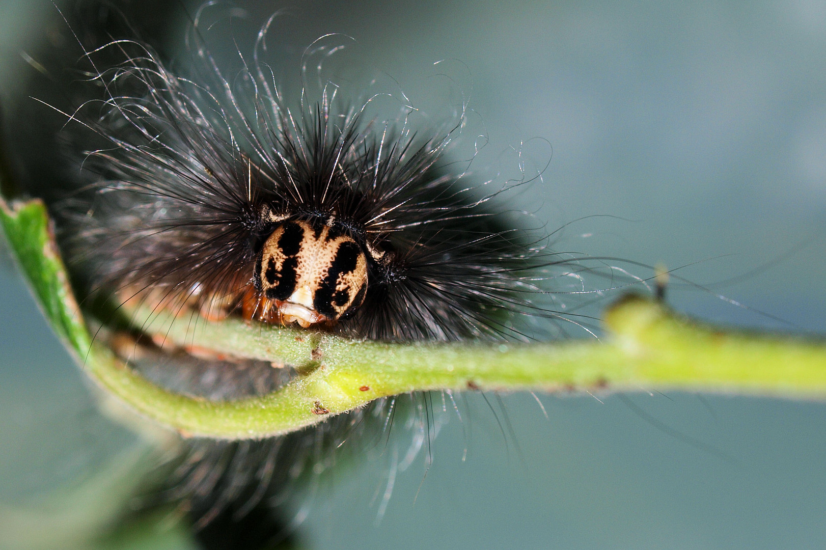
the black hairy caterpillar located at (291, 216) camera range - 2.7 centimeters.
